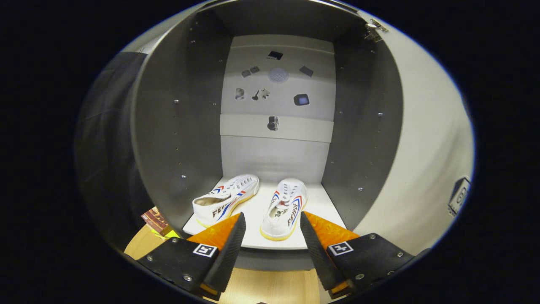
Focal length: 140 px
Q: Give the depth of the point at x=330, y=150 relative to the camera.
Options: 15 inches | 28 inches | 9 inches
A: 15 inches
Q: What's the depth to the shoe cabinet at pixel x=168, y=126?
Options: 4 inches | 7 inches
A: 7 inches
Q: Looking at this photo, what's the depth of the point at x=323, y=132?
Options: 15 inches | 9 inches | 5 inches
A: 15 inches
Q: Is the point at x=245, y=136 nearer than 8 inches to the camera or not?
Options: Yes | No
A: No
Q: How far is the point at x=202, y=64 from me, looking through this camera?
Options: 8 inches | 4 inches
A: 8 inches
Q: How far does the camera sit from the point at x=292, y=117?
Options: 10 inches | 7 inches | 15 inches
A: 15 inches
Q: Say how much deeper the point at x=308, y=86 sits than the point at x=195, y=221.
Options: 16 inches | 3 inches | 5 inches | 9 inches
A: 5 inches
